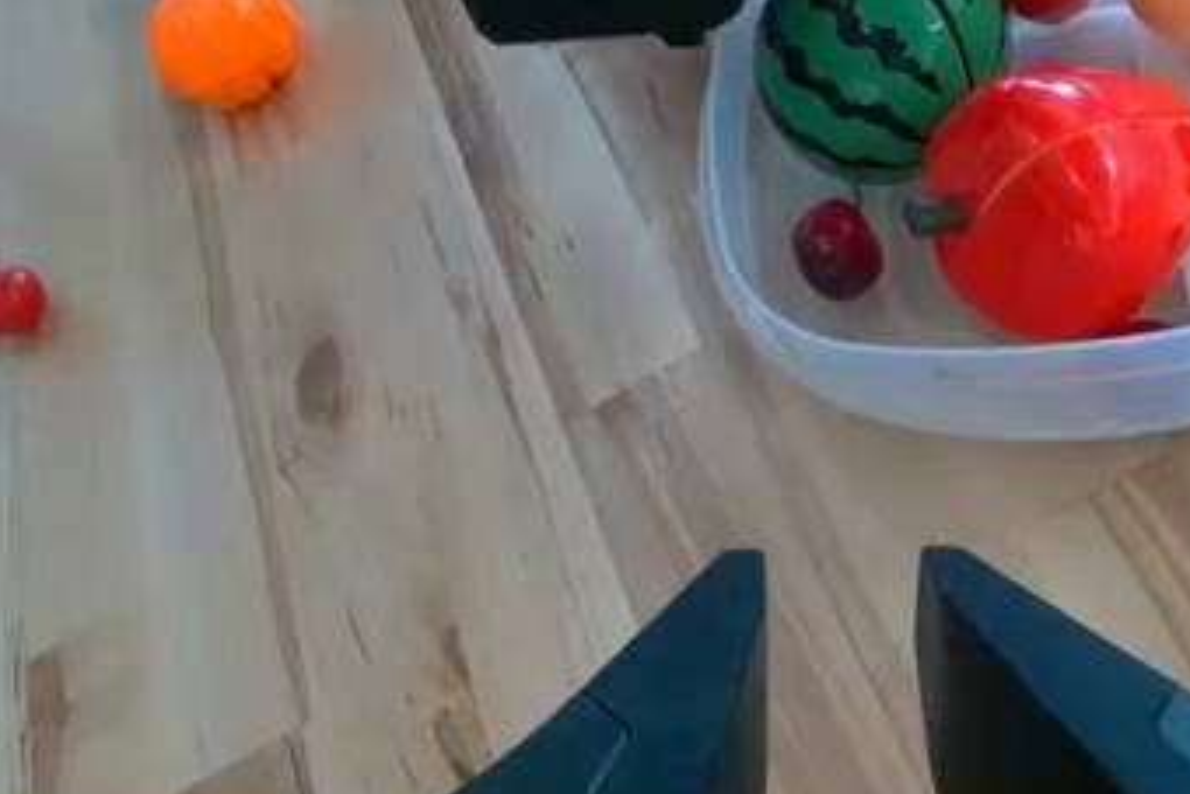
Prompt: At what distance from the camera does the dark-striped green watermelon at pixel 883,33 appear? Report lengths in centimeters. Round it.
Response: 27 centimeters.

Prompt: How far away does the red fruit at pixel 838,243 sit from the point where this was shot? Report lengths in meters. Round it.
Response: 0.29 meters.

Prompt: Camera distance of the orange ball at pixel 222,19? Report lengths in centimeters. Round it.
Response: 41 centimeters.

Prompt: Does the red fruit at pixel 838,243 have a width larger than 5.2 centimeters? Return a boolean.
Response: False

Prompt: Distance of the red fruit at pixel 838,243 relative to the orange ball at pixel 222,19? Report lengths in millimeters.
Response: 270 millimeters.

